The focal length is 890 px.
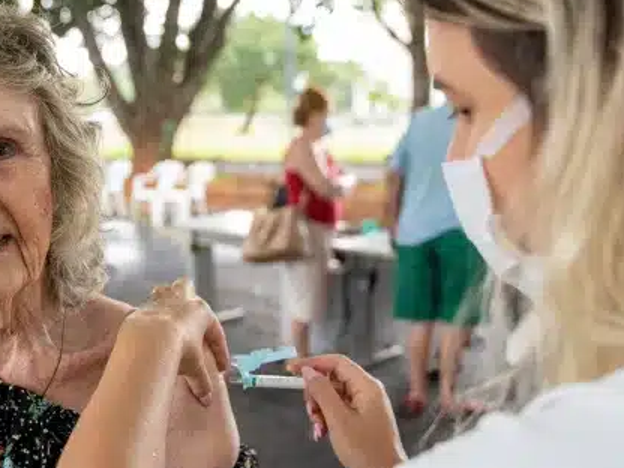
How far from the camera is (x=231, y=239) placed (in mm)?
6623

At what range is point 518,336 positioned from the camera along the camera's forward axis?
99 cm

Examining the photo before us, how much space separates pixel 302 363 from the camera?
1.27 m

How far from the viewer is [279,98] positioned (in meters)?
12.2

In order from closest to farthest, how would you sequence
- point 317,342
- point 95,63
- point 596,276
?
point 596,276
point 95,63
point 317,342

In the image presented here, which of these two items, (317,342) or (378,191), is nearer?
(317,342)

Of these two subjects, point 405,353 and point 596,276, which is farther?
point 405,353

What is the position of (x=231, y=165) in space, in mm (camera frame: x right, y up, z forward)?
(-1315, 1113, 14537)

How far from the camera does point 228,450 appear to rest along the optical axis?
1.43 meters

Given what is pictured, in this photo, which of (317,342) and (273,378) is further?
(317,342)

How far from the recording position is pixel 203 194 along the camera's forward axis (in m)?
11.3

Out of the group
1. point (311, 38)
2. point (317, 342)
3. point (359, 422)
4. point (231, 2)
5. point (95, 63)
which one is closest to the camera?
point (359, 422)

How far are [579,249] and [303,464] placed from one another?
3.84 meters

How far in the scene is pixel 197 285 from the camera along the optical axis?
23.9ft

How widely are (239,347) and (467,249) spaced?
7.93 ft

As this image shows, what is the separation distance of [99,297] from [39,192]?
0.91 ft

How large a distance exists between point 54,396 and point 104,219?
1.17ft

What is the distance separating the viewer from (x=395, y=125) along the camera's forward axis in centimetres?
1115

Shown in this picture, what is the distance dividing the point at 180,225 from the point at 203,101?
5.72 meters

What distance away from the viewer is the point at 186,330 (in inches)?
39.9

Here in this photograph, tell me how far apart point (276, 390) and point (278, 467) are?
99 cm

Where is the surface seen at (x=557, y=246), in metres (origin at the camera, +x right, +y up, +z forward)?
(0.18, -0.01, 0.72)

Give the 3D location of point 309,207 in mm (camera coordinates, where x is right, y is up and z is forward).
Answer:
(-20, 160, 5553)
